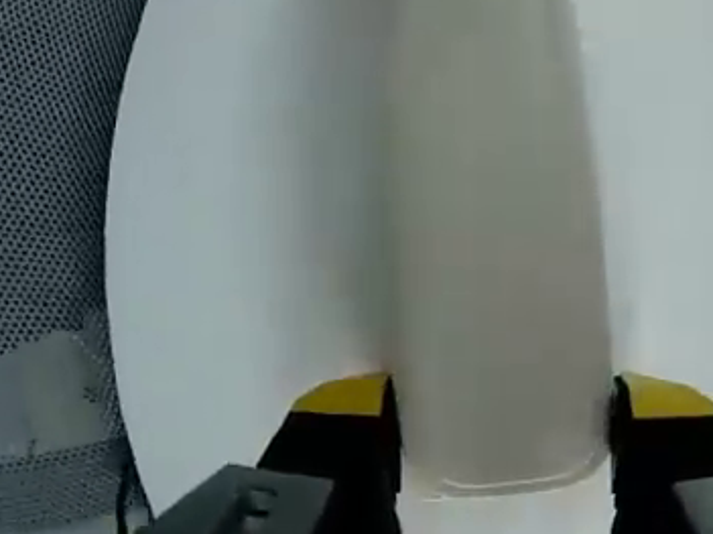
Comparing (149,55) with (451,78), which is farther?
(149,55)

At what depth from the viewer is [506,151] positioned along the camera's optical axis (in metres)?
0.089

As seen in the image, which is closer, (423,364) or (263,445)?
(423,364)

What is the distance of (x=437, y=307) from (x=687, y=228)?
8.7cm

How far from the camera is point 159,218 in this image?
6.19 inches

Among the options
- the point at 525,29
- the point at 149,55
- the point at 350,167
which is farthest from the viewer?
the point at 149,55

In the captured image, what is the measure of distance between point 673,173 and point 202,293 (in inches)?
6.59

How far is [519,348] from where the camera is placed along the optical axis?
3.60 inches

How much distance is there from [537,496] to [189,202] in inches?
6.25

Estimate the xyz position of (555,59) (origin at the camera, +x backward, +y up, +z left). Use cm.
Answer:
(-8.6, 5.0, -4.6)

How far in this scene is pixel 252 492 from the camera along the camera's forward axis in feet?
0.224

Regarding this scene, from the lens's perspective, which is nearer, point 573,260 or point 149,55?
point 573,260

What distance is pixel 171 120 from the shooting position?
0.508 ft

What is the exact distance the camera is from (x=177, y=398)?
0.160 meters

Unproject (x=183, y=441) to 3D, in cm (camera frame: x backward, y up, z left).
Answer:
(-16.1, -7.4, 7.7)

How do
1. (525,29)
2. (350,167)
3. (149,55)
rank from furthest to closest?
(149,55)
(350,167)
(525,29)

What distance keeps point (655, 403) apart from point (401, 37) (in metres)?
0.110

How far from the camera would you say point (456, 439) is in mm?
98

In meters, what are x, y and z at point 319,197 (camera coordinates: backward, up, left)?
(-0.138, 0.022, 0.012)

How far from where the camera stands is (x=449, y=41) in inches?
3.64

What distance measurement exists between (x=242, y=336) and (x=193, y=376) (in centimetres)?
3.1

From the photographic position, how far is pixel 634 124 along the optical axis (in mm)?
108

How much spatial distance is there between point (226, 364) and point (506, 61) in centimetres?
13.4
